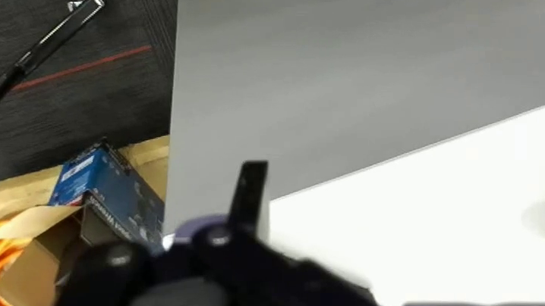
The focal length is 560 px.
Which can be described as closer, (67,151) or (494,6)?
(494,6)

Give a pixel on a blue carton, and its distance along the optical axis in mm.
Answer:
[114, 182], 1165 mm

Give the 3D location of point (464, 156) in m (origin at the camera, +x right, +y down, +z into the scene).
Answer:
(0.138, 0.002, 0.390)

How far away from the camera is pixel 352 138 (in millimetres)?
424

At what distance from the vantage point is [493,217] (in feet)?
1.368

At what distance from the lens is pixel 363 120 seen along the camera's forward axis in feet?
1.453

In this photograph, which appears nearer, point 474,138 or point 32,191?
point 474,138

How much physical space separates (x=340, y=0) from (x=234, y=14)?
182 mm

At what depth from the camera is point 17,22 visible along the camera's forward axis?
124.6 cm

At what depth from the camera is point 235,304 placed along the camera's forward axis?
108 millimetres

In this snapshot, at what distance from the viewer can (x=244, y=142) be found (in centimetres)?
46.8

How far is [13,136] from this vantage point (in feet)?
4.425

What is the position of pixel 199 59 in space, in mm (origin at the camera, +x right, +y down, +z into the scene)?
(-92, -119, 709)

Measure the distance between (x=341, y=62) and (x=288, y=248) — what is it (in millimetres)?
237

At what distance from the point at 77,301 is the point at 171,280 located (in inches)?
0.78

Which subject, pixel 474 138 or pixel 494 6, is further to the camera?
pixel 494 6

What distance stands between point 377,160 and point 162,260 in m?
0.286

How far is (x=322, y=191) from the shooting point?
38.2 cm
